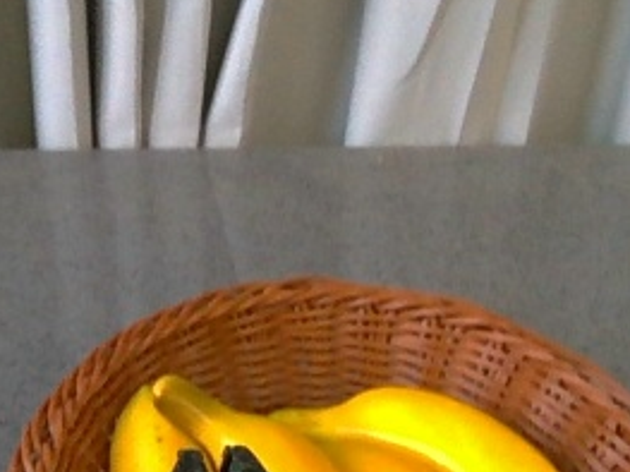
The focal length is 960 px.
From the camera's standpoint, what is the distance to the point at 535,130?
0.72 m

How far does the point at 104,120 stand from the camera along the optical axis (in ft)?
2.18

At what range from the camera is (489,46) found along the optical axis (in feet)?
2.14

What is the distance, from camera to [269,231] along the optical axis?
23.39 inches

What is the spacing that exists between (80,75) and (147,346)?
1.036ft

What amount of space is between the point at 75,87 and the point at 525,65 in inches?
12.00

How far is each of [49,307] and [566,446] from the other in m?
0.27

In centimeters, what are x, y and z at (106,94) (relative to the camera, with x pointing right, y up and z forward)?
(-14.4, 9.8, 65.0)

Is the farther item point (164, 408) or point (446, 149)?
point (446, 149)

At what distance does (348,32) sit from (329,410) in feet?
1.11

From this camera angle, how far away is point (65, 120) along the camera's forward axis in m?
0.66

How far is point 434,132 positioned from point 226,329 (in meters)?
0.33

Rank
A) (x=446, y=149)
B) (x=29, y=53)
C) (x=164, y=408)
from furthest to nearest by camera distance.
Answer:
(x=446, y=149) > (x=29, y=53) > (x=164, y=408)

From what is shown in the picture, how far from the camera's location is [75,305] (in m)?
0.51

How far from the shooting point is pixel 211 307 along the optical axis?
0.40m

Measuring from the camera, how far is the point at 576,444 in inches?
15.11

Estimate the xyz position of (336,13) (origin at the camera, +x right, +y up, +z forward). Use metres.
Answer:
(0.012, 0.148, 0.653)

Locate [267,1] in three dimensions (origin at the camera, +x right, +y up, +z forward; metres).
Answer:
(-0.032, 0.149, 0.614)

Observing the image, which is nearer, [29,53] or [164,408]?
[164,408]

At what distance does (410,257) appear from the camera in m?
0.58

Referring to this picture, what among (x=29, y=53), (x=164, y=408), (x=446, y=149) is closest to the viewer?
(x=164, y=408)

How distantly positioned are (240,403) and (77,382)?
0.08 meters
